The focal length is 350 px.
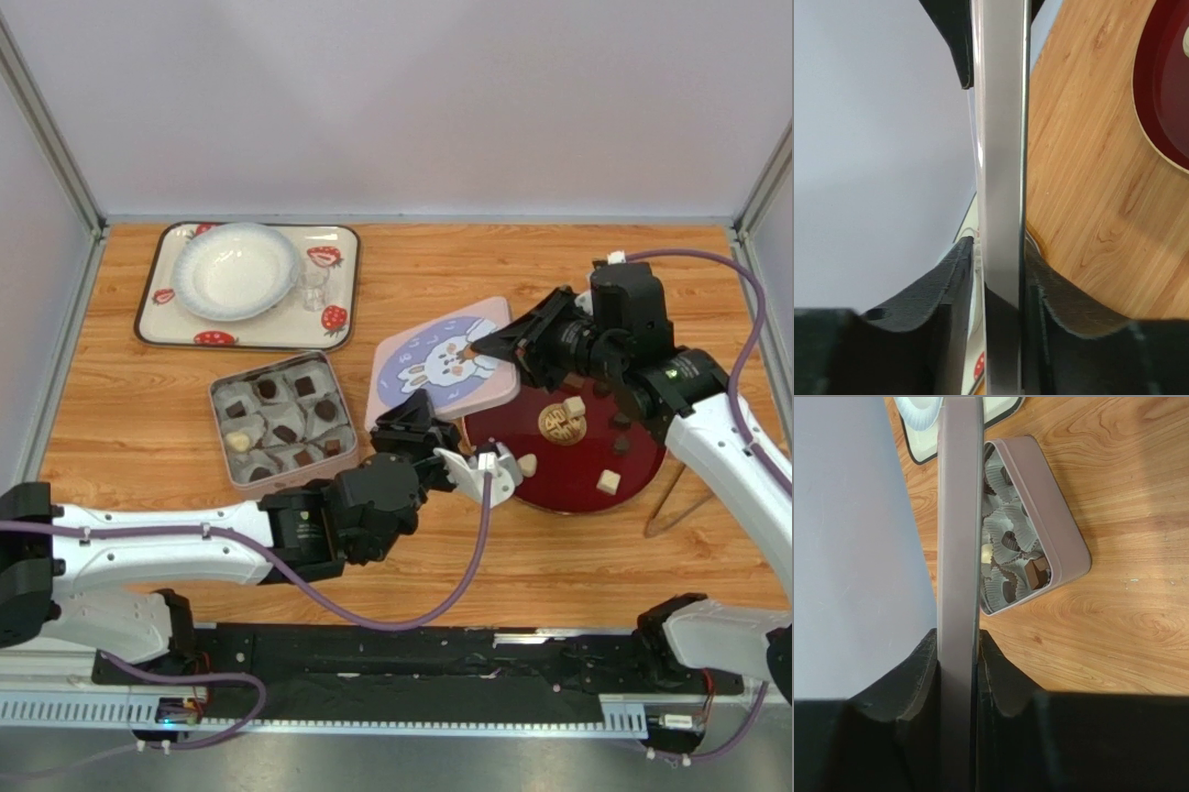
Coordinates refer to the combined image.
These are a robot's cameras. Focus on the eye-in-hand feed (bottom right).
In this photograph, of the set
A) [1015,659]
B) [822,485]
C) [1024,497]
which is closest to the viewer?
[1024,497]

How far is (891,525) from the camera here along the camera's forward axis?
2.646 feet

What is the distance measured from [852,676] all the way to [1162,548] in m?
0.69

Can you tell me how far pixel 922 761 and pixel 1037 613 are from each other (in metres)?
0.45

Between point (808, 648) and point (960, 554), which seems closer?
point (960, 554)

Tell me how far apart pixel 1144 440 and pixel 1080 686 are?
0.31m

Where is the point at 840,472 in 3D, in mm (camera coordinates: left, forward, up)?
(328, 738, 265)

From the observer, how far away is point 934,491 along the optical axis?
66.1 cm

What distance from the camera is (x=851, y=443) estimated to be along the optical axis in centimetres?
74.6

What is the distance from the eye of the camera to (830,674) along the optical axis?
0.76 m

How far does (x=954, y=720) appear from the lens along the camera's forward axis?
0.10 meters

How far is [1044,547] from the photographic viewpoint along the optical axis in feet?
1.23

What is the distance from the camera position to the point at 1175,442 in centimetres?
29.9

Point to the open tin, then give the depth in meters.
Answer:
(1061, 532), 0.391 meters

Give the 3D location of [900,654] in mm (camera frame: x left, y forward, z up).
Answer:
(222, 841, -146)

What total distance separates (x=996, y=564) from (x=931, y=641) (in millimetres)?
395

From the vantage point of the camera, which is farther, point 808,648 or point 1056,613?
point 808,648

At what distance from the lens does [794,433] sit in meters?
0.69
